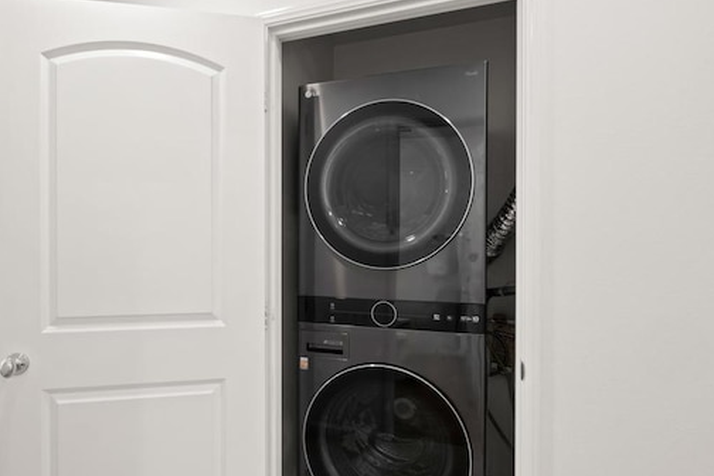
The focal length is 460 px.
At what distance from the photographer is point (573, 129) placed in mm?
1322

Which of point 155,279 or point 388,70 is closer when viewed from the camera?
point 155,279

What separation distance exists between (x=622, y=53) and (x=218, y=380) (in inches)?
60.8

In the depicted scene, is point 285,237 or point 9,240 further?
point 285,237

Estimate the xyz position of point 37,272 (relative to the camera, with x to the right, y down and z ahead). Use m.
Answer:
(-1.00, 0.11, 1.37)

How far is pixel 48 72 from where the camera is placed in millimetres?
1396

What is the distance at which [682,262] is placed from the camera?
4.08 feet

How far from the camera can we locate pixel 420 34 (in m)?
2.73

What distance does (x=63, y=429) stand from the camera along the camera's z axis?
138cm

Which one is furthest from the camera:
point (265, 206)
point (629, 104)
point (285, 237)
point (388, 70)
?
point (388, 70)

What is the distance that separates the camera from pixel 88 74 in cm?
142

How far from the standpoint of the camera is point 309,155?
1.78 m

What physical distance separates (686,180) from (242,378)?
4.65 ft

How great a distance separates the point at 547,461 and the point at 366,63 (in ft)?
7.53

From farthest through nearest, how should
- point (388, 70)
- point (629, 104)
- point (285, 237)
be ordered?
1. point (388, 70)
2. point (285, 237)
3. point (629, 104)

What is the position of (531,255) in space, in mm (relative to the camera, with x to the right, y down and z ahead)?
(491, 51, 1338)

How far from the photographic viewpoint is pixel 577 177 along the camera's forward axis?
1320mm

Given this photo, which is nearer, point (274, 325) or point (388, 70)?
point (274, 325)

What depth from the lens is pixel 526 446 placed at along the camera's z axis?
133cm

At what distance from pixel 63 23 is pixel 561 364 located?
72.0 inches

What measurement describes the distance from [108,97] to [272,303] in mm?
870

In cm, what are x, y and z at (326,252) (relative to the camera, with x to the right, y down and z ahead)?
(-12, 6, 175)

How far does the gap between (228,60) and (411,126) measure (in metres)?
0.67
